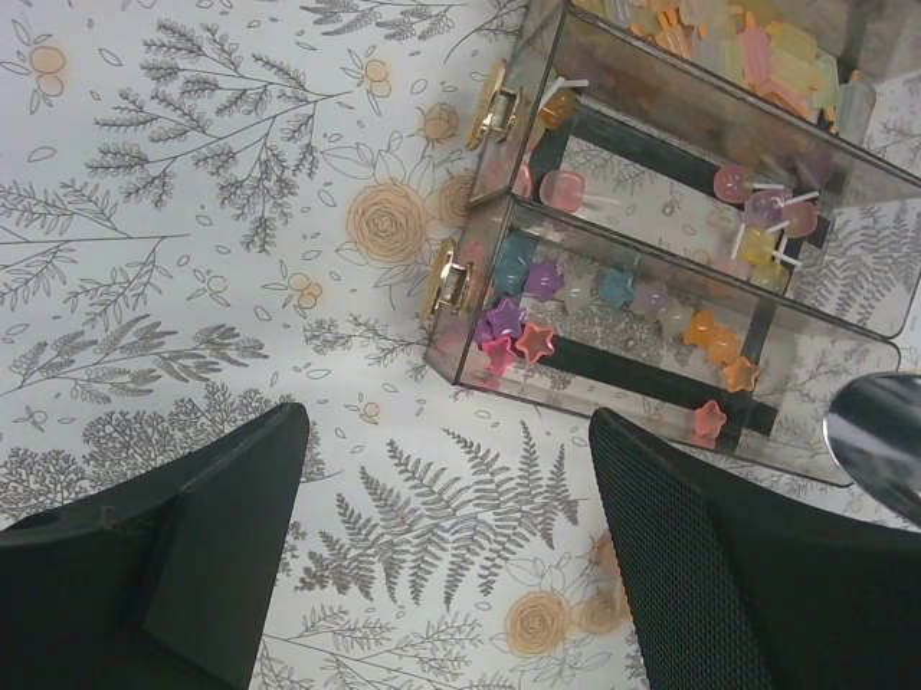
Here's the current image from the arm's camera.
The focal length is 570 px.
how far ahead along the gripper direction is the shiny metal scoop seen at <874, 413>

approx. 47mm

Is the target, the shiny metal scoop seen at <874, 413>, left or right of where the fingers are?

right

